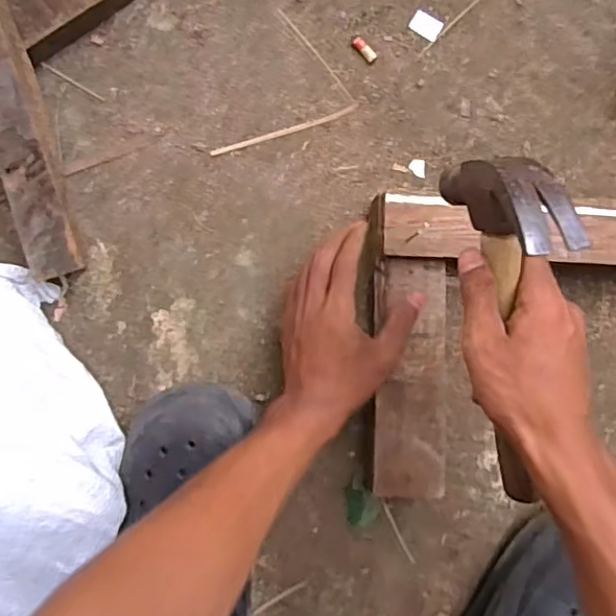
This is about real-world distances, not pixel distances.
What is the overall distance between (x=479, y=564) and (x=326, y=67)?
1.571 feet

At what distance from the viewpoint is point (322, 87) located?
0.561 meters

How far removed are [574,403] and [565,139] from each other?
321mm

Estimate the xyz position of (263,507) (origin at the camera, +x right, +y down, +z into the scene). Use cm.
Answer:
(-2.5, 11.2, 40.0)

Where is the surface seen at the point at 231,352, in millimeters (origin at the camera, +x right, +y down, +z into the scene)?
(-69, 32, 582)

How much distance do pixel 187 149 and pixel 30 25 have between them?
176mm

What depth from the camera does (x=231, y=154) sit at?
0.566 meters

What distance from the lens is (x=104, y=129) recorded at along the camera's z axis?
561mm

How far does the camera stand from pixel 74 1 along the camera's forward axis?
20.28 inches

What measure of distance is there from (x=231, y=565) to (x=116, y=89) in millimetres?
420

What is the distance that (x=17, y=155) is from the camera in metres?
0.491

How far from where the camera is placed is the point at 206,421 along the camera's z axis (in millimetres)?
503

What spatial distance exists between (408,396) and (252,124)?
286mm

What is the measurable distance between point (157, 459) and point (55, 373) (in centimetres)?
11.1

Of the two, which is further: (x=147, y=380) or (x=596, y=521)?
(x=147, y=380)

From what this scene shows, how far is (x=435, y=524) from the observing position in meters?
0.599

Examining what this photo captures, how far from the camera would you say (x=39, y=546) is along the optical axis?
483mm

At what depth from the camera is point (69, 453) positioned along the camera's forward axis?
1.640 ft

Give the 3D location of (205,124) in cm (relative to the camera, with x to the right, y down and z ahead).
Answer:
(-9.8, -18.0, 56.3)
